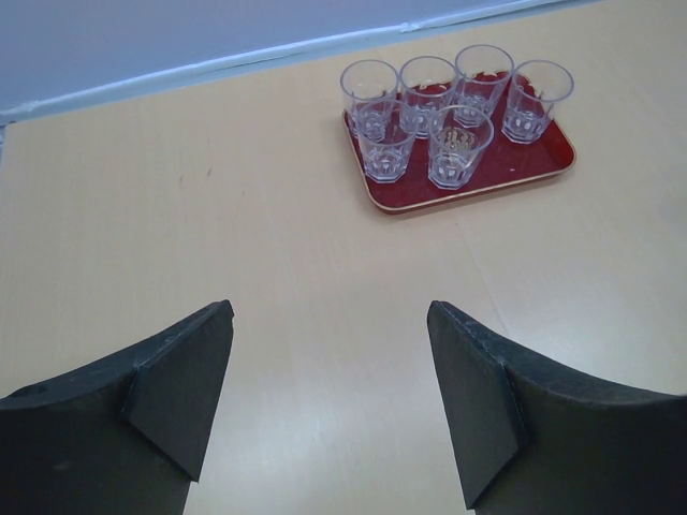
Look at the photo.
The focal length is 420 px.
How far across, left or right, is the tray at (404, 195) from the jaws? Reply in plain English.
Approximately 70mm right.
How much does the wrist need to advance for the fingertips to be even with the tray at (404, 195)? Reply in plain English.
The tray at (404, 195): 268mm.
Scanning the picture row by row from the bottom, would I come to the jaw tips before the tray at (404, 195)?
Yes.
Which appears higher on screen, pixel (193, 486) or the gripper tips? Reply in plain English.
The gripper tips are higher in the image.
